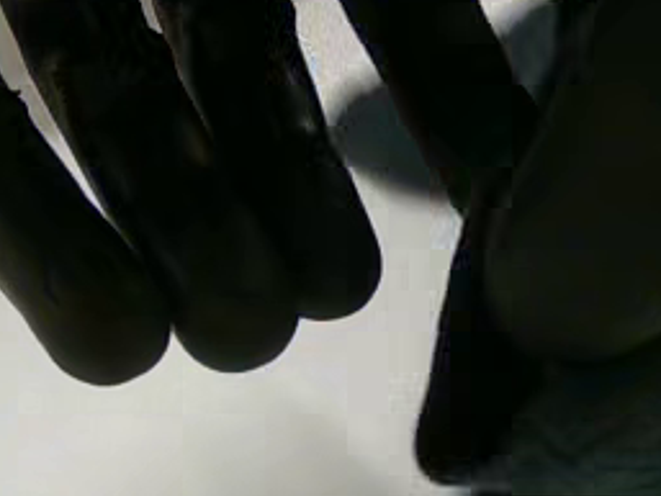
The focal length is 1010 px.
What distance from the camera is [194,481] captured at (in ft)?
1.174

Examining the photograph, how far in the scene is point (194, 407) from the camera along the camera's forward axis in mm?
387

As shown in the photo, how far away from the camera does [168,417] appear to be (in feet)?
1.261

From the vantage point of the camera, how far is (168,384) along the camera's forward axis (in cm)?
39.8

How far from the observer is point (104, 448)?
0.379 meters
